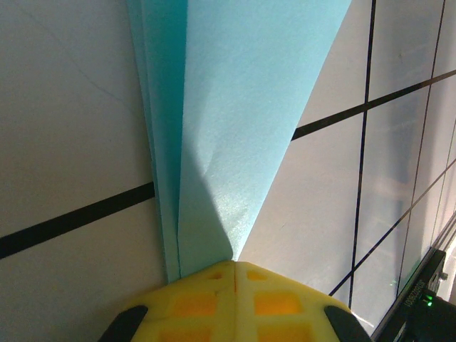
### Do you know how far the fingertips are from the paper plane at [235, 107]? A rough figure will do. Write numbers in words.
Five centimetres.

